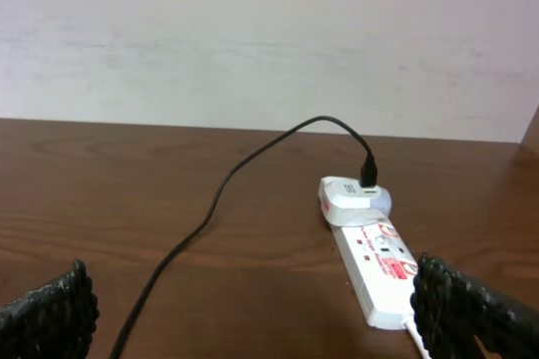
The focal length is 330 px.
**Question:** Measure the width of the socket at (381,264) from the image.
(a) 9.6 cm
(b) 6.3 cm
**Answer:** b

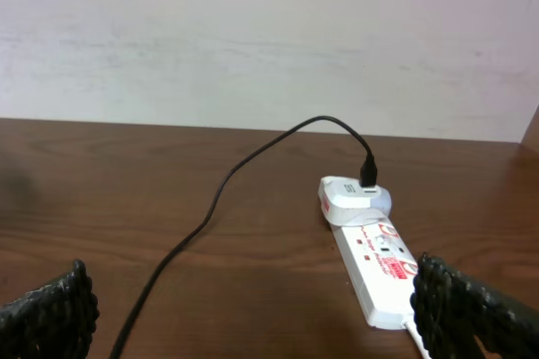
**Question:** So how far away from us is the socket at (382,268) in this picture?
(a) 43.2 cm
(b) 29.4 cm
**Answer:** b

